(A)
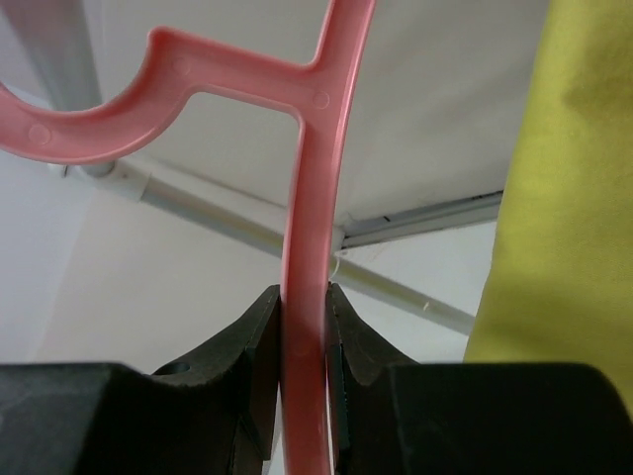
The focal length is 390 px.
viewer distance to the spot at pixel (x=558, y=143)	17 cm.
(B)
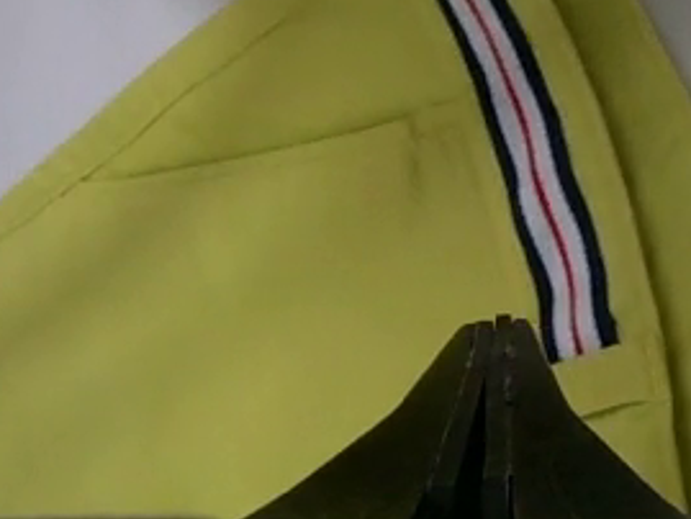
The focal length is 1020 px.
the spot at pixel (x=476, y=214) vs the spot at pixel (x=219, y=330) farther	The spot at pixel (x=219, y=330).
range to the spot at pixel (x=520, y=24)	24 cm.
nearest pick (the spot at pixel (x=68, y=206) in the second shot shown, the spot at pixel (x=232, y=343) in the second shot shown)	The spot at pixel (x=232, y=343) in the second shot shown.
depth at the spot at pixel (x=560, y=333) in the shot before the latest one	16 cm.
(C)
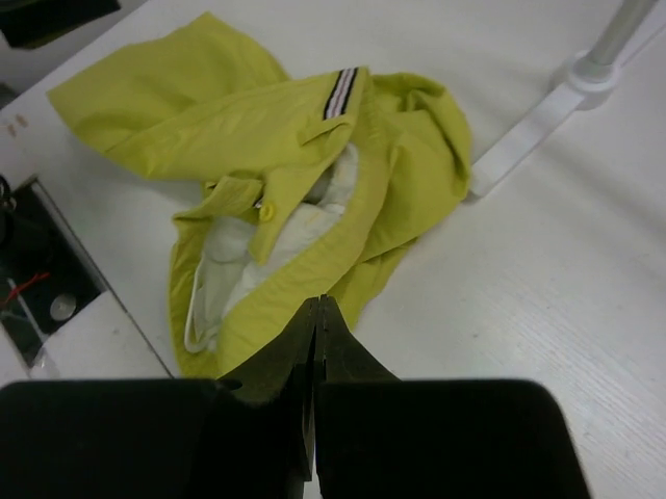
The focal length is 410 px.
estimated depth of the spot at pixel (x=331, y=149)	33 cm.
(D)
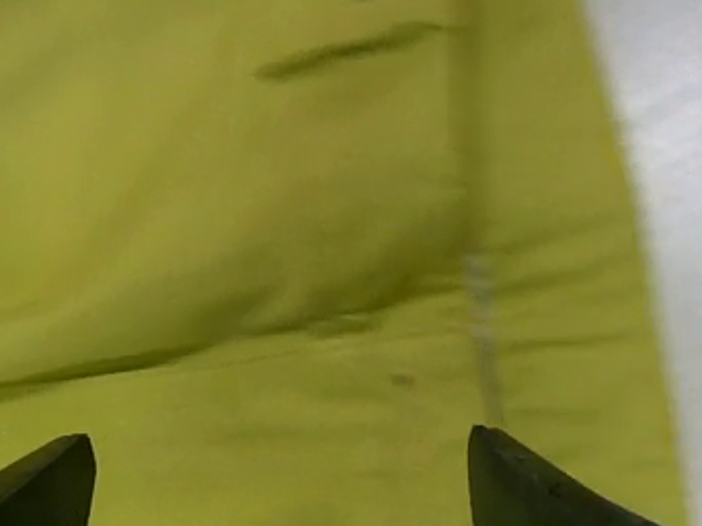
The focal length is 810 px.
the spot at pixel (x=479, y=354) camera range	21 cm.
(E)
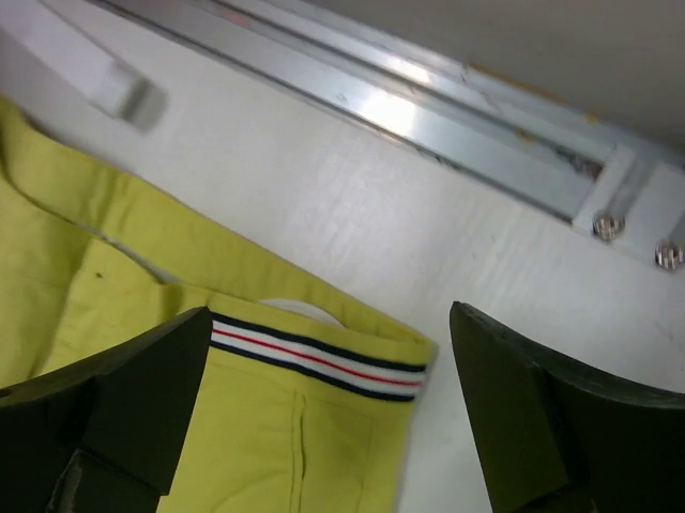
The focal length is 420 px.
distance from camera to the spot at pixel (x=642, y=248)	19 cm.
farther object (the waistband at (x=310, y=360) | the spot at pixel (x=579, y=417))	The waistband at (x=310, y=360).
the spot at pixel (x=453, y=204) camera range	21 cm.
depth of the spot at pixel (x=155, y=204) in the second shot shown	34 cm.
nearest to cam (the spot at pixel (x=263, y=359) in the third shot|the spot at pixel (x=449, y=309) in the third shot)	The spot at pixel (x=263, y=359) in the third shot.
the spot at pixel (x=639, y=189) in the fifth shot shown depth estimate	19 cm.
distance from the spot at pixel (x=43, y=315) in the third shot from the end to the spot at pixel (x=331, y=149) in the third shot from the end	37 cm.
